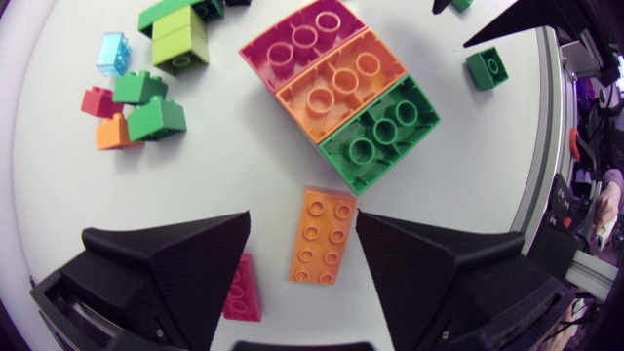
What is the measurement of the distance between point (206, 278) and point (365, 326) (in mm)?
168

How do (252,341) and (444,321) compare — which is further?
(252,341)

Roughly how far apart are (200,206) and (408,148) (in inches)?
5.53

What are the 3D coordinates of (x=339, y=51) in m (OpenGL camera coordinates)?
(0.019, 0.053, -0.100)

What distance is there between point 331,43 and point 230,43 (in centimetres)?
7.9

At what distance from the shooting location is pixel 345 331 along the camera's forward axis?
15.5 centimetres

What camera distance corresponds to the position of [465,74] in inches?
5.52

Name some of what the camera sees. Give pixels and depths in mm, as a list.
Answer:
- loose orange brick (322,234): 129 mm
- duplo block (341,93): 101 mm

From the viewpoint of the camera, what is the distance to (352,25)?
0.342 feet

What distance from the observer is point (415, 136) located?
10.4cm

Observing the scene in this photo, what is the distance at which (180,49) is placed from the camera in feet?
0.36

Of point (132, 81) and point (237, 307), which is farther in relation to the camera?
point (237, 307)

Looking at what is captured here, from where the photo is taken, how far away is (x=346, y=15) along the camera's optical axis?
10.1 cm

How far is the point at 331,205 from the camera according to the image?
0.13 meters

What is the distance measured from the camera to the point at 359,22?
100 mm

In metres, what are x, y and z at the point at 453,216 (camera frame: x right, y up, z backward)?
(0.126, -0.048, -0.147)

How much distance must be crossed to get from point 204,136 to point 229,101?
3.0 cm

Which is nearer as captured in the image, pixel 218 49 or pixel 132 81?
pixel 132 81
